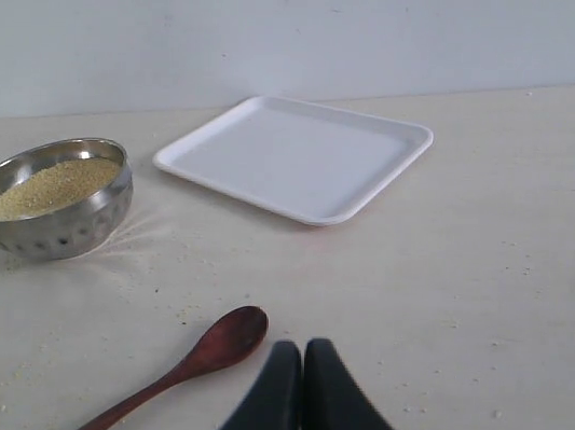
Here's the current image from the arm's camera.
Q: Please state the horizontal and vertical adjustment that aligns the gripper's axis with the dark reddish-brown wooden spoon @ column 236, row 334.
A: To center the dark reddish-brown wooden spoon @ column 236, row 334 on the tool axis, the gripper moves 0.044 meters to the left and 0.118 meters down.
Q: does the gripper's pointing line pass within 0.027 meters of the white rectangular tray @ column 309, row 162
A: No
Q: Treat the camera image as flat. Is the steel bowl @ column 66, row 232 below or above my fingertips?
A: The steel bowl @ column 66, row 232 appears above the fingertips in the camera image.
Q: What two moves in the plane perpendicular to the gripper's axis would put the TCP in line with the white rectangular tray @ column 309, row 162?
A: To center the white rectangular tray @ column 309, row 162 on the tool axis, the gripper moves 0.010 meters to the right and 0.048 meters down.
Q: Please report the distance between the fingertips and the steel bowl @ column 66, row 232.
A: The fingertips are 0.362 meters from the steel bowl @ column 66, row 232.
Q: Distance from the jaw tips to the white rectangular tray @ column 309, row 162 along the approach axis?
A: It's 0.442 meters.
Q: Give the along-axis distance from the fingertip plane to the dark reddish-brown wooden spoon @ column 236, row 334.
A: It's 0.216 meters.
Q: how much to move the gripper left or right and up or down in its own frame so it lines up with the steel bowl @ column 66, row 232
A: In the gripper's frame, pointing the fingers straight at the steel bowl @ column 66, row 232 calls for a shift of 0.186 meters to the left and 0.074 meters down.
